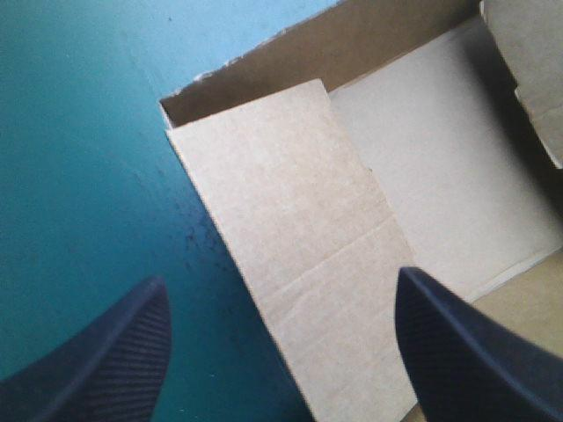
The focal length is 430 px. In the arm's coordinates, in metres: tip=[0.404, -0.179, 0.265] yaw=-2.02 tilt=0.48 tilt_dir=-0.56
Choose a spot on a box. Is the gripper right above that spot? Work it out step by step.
Box: at (366, 145)
Spot straight below the gripper: (272, 279)
Offset right in the image: about 0.074 m
Offset up in the image: about 0.083 m
Image right, in the arm's axes = (cos(yaw), sin(yaw)) = (cos(-2.02), sin(-2.02)) = (-0.434, -0.901)
Image up, in the arm's axes = (-sin(yaw), cos(yaw)) = (0.901, -0.434)
Move = offset right * image right + offset up * image up = 0.074 * (-0.434, -0.901) + 0.083 * (0.901, -0.434) = (0.043, -0.103) m
Goal = tip + move = (0.404, -0.179) + (0.043, -0.103) = (0.447, -0.282) m
Distance to move = sqrt(0.043^2 + (-0.103)^2) = 0.112 m
Lined up (within 0.02 m)? 0.112 >= 0.02, so no
